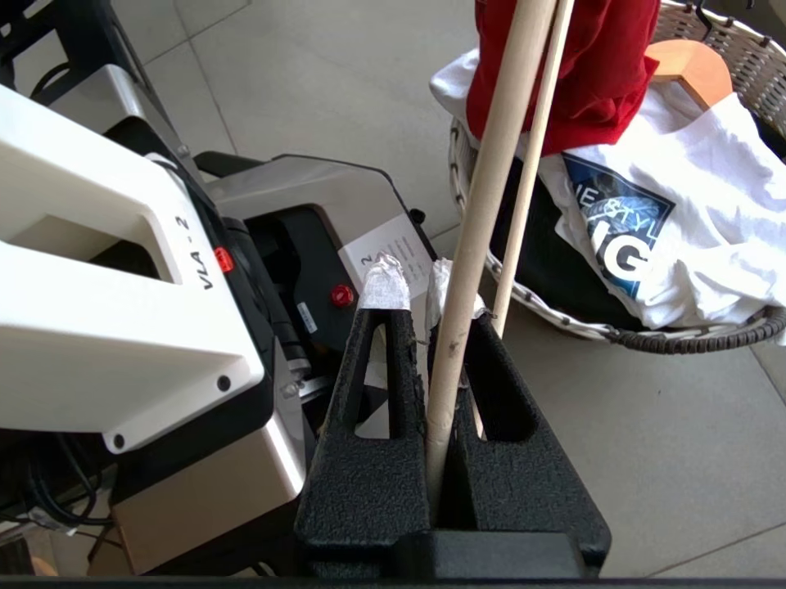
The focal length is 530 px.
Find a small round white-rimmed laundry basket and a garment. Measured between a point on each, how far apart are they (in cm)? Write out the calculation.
Small round white-rimmed laundry basket: at (774, 87), depth: about 53.8 cm
Garment: at (713, 236), depth: about 48.8 cm
Gap across the image: about 18.5 cm
Depth gap = 53.8 - 48.8 = 5.0 cm
Total distance = sqrt(gap across the image^2 + depth gap^2) = sqrt(18.5^2 + 5.0^2) = 19.2 cm
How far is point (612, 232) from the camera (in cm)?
51.5
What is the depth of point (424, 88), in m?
0.974
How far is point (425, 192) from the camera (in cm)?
93.5
